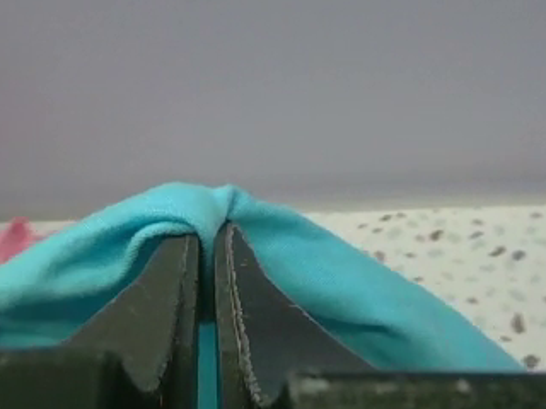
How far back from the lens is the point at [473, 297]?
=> 778 millimeters.
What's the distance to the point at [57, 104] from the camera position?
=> 868 millimeters.
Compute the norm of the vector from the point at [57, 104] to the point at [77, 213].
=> 238 millimeters.
